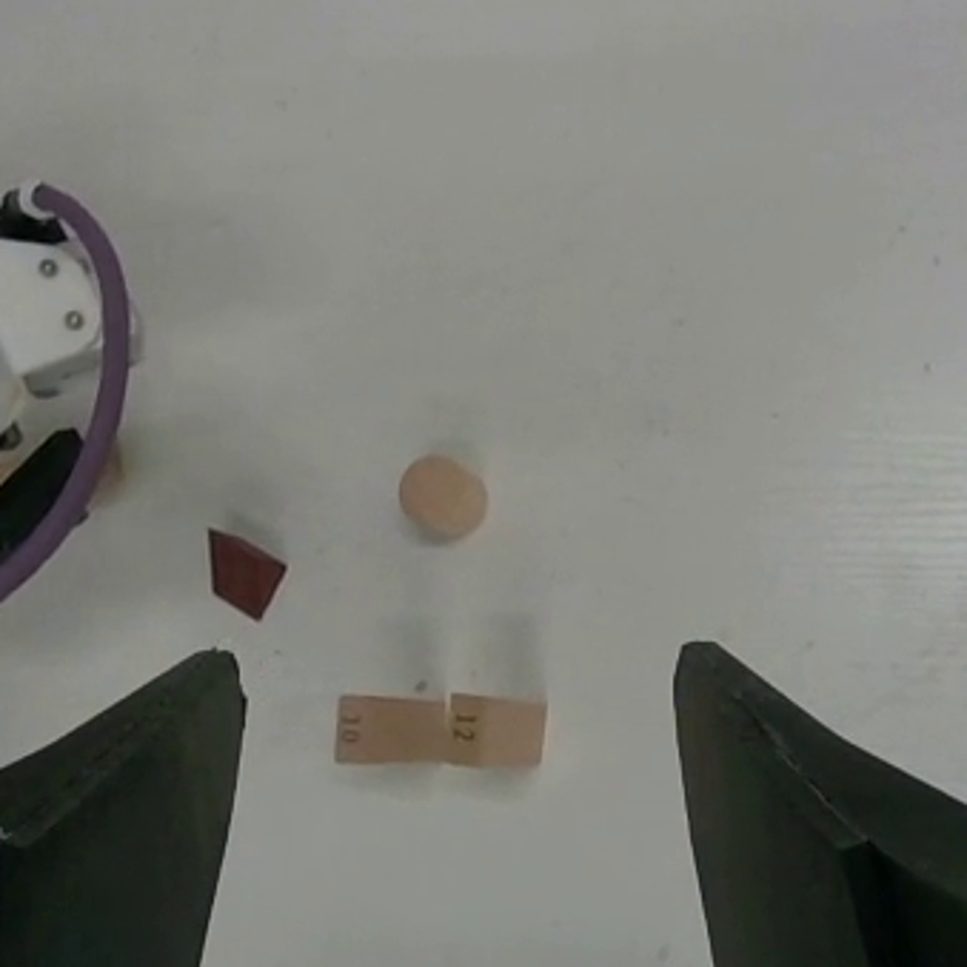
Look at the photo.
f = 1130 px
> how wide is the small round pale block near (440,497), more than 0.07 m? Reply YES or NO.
NO.
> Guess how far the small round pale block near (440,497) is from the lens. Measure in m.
0.459 m.
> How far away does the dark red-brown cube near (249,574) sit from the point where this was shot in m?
0.493 m.
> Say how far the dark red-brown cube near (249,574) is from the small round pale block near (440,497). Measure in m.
0.097 m.
